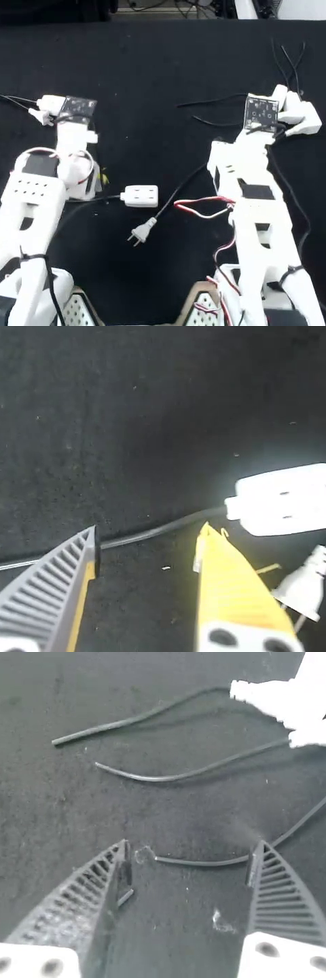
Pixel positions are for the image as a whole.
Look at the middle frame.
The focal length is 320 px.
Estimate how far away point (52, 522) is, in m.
0.17
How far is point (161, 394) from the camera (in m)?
0.17
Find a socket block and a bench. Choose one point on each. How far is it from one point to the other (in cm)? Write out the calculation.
Socket block: at (291, 499), depth ≈ 14.6 cm
Bench: at (20, 410), depth ≈ 16.4 cm
Offset across the image ≈ 13.7 cm
Depth offset = 16.4 - 14.6 = 1.8 cm
Straight-line distance = sqrt(offset across the image^2 + depth offset^2) = sqrt(13.7^2 + 1.8^2) = 13.8 cm
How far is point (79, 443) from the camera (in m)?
0.17
